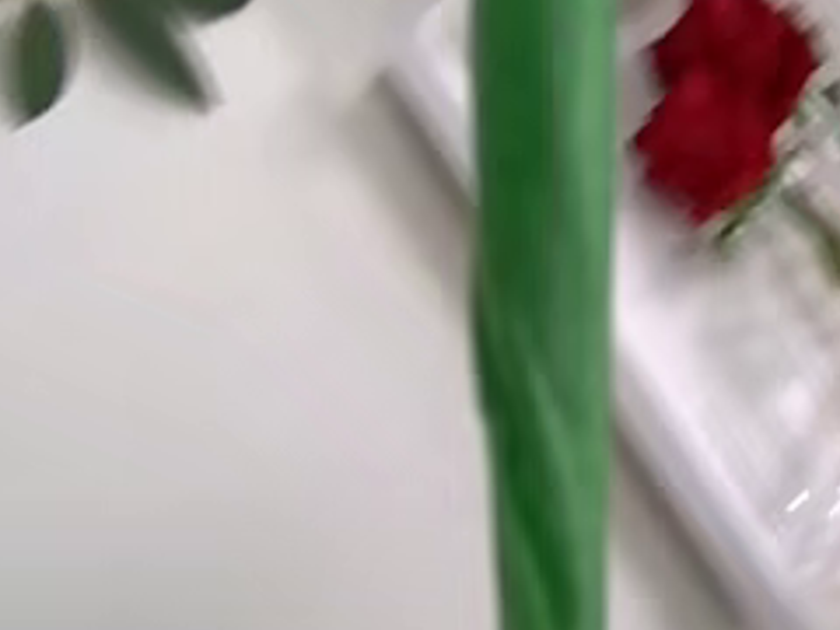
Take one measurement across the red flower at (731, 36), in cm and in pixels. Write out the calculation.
Physical size ≈ 6.9 cm
Opposite edges: (687, 12), (807, 77)
Apparent size = √((807 - 687)² + (77 - 12)²) = 136 px
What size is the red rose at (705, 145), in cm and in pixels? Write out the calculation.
Physical size ≈ 6.2 cm
Opposite edges: (658, 106), (755, 187)
Apparent size = √((755 - 658)² + (187 - 106)²) = 126 px
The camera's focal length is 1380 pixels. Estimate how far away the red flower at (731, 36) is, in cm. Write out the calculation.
Distance = focal length · physical size / apparent size = 1380 · 6.9 / 136 = 70.0 cm
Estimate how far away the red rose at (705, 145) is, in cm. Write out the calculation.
Distance = focal length · physical size / apparent size = 1380 · 6.2 / 126 = 67.9 cm
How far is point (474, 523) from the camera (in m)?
0.51
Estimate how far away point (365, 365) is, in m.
0.50
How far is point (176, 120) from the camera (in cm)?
48.3
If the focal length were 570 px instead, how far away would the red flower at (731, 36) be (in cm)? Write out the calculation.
Distance = focal length · physical size / apparent size = 570 · 6.9 / 136 = 28.9 cm
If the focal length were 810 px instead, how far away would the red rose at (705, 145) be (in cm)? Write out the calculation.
Distance = focal length · physical size / apparent size = 810 · 6.2 / 126 = 39.9 cm
